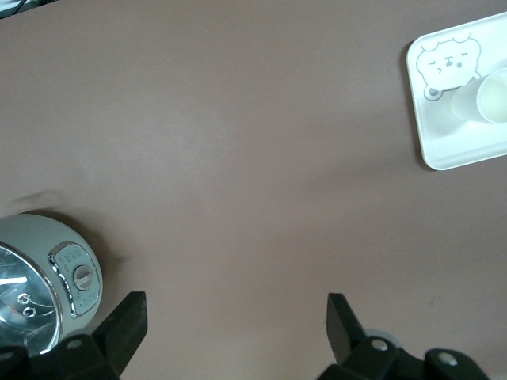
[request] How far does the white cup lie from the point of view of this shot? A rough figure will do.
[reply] around 17 in
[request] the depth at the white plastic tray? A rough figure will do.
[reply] around 19 in
